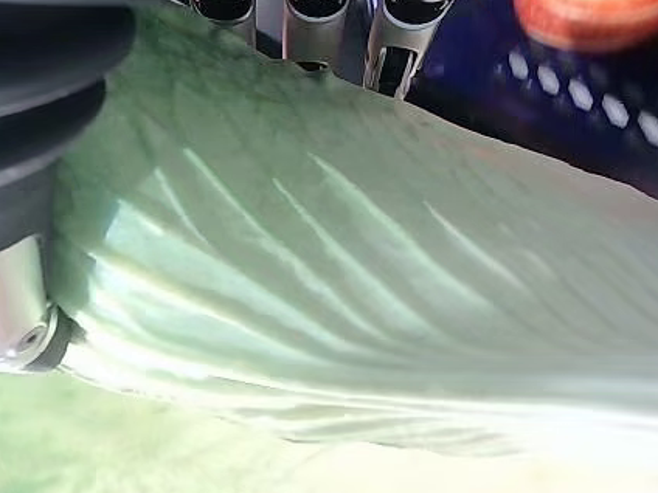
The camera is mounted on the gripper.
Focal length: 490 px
Depth of the spot at pixel <191, 224> from the viewer? Give it in centimeters. 8.5cm
Find the distance between the spot at pixel <287, 284> and the spot at pixel <264, 104>. Give it in centimeters. 3.9cm
Estimate the distance from the camera to the spot at pixel <287, 284>. Give it in centimeters. 9.0cm
Estimate how far the spot at pixel <446, 414> lies from the spot at pixel <483, 264> in the physical scene. Give it in centimeters. 3.2cm
Distance from camera to the spot at pixel <446, 414>: does it exceed 4cm? yep
